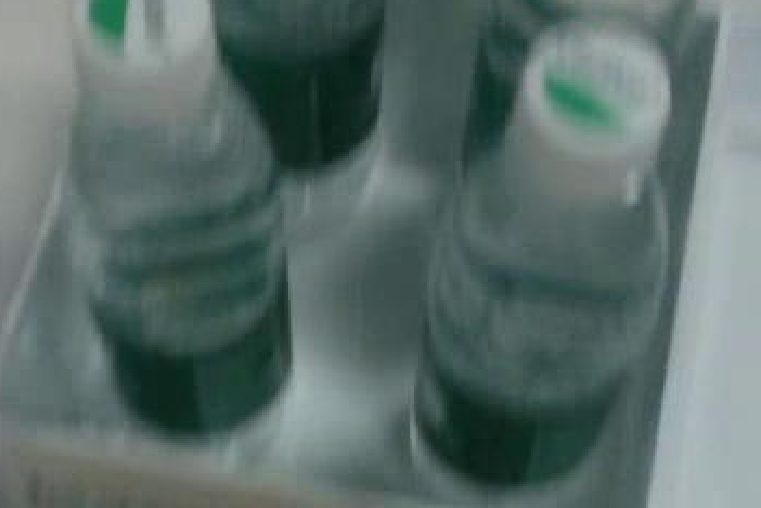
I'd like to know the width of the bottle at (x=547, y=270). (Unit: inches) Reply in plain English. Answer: Edge to edge, the bottle at (x=547, y=270) spans 2 in.
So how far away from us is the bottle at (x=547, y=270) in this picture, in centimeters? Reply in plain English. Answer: The distance from the camera to the bottle at (x=547, y=270) is 31 cm.
